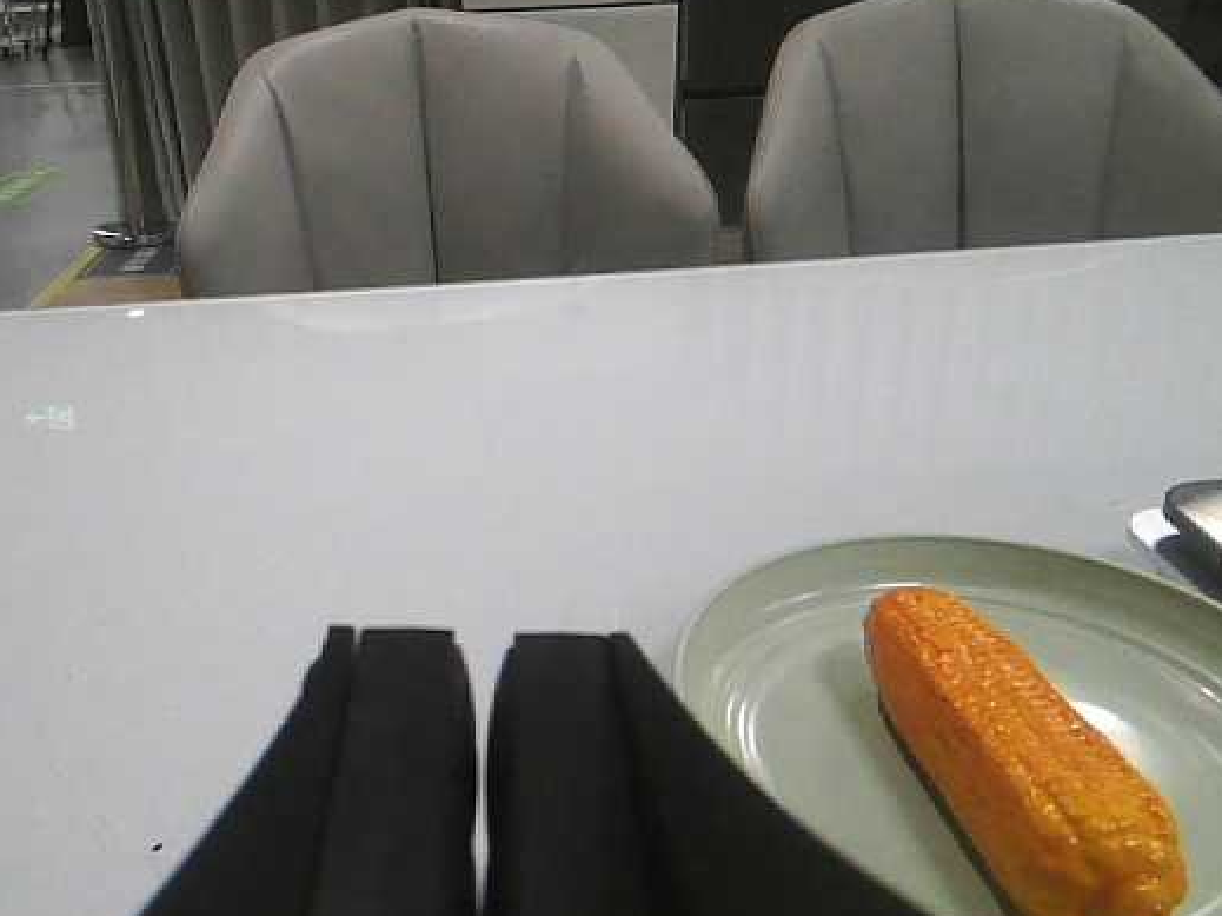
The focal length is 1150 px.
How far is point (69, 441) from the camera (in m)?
0.634
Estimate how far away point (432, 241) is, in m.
1.136
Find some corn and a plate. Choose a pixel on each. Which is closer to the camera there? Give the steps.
Corn: pixel (1065, 825), depth ~ 28.8 cm
Plate: pixel (773, 672), depth ~ 39.5 cm
Compare the depths: 28.8 < 39.5
Answer: corn
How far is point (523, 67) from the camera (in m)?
1.093
